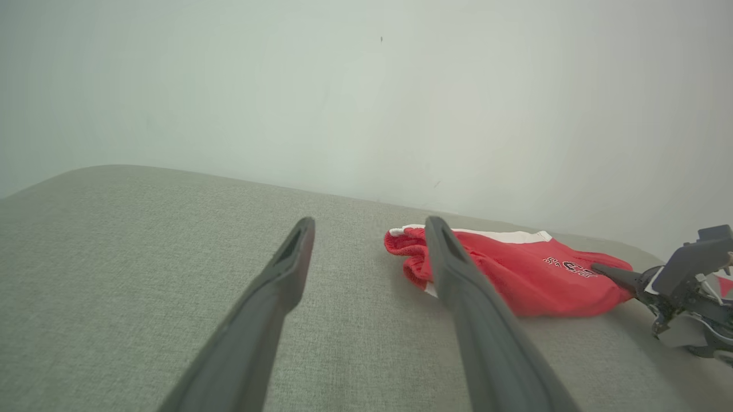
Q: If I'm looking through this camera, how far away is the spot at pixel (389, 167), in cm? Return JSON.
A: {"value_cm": 59.8}
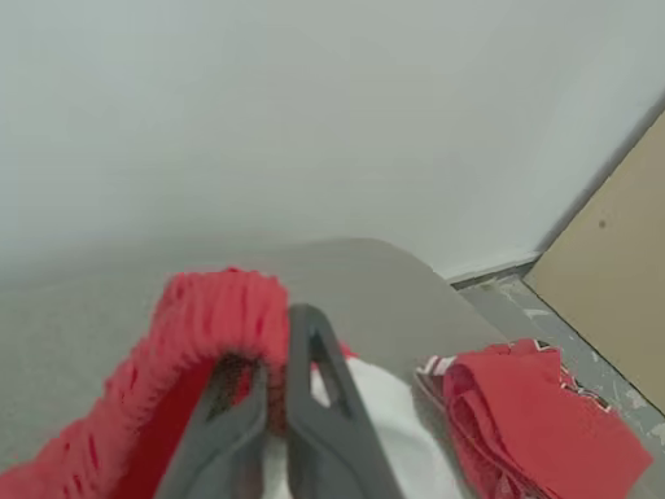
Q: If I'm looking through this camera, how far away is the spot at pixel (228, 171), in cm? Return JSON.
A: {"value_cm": 61.5}
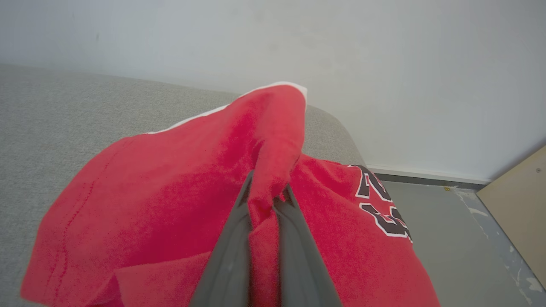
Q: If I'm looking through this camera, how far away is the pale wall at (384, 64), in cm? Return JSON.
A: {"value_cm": 43.3}
